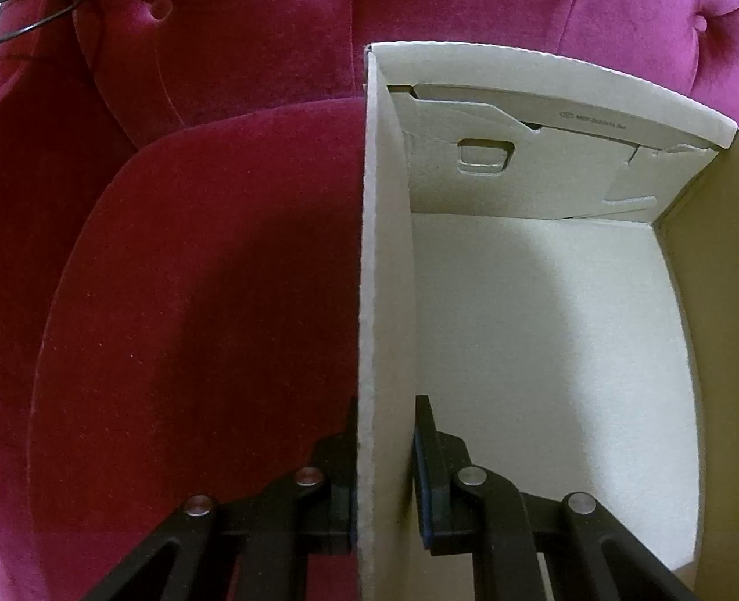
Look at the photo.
Question: Is pixel (424, 177) more distant from the camera than 40 cm? Answer yes or no.
Answer: No.

Question: Pixel (264, 284) is how far from the camera in cm?
Answer: 20.8 cm.

Question: Find the distance between pixel (309, 20) and the camera. In cm, please.
Answer: 23.3 cm.

Question: Estimate the camera's range to pixel (269, 517). In cm, please.
Answer: 6.3 cm.

Question: camera to pixel (379, 207) distance pls
In cm, please.
Answer: 8.9 cm.

